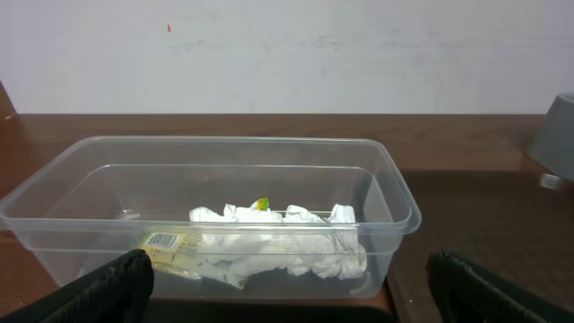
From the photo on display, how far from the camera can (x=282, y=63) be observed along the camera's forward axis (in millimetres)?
562

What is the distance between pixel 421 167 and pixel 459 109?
26.2 cm

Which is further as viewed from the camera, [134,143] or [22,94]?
[22,94]

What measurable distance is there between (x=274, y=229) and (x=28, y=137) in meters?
0.567

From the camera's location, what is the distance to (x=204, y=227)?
0.200 m

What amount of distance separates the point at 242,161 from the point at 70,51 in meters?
0.471

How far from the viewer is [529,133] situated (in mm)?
549

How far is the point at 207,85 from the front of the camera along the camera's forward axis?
1.905ft

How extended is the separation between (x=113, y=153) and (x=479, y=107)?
675 mm

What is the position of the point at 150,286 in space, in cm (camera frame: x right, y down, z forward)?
(-4.6, 4.1, 9.5)

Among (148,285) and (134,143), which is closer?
(148,285)

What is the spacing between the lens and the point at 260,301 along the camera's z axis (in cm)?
25.5

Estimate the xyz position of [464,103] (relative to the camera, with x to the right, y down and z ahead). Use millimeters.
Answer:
(369, -123, 610)

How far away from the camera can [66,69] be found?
0.559 m

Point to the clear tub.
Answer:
(395, 211)

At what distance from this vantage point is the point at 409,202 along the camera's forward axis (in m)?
0.224

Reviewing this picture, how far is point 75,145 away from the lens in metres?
0.292

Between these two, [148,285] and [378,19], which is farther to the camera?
[378,19]
